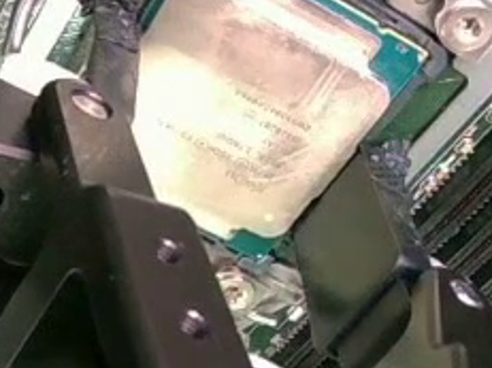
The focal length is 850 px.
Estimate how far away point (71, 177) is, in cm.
9.7
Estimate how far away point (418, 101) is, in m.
0.152
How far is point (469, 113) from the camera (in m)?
0.153
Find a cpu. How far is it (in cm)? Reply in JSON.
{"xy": [271, 77], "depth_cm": 14.3}
